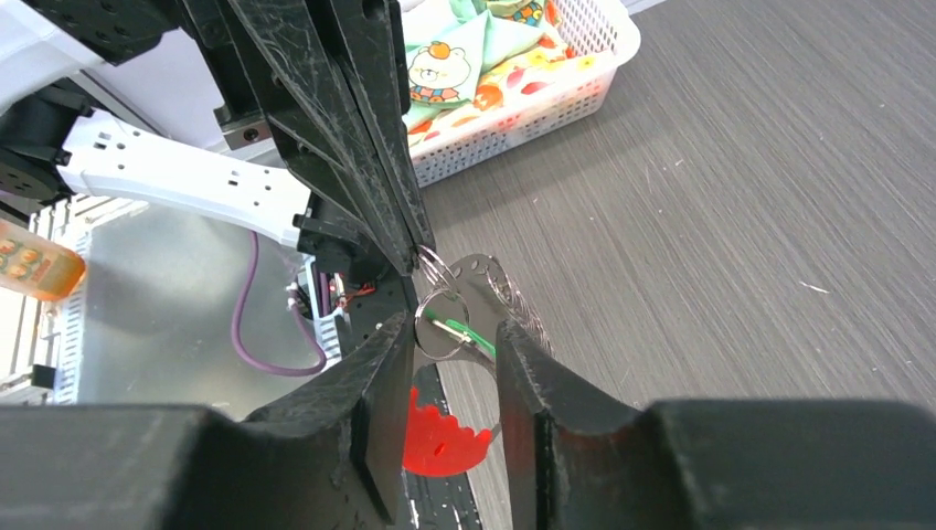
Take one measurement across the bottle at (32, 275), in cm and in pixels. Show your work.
Real span ~ 7.8 cm
Endpoints: (26, 295), (45, 240)
Span in pixels = sqrt((45 - 26)**2 + (295 - 240)**2) = 58 px
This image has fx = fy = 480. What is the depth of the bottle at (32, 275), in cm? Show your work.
Distance = focal length * real span / span in pixels = 480 * 7.8 / 58 = 64.6 cm
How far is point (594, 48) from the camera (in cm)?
57.1
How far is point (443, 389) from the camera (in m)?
0.501
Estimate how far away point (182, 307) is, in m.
0.625
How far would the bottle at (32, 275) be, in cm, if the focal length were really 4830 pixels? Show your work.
Distance = focal length * real span / span in pixels = 4830 * 7.8 / 58 = 649.6 cm
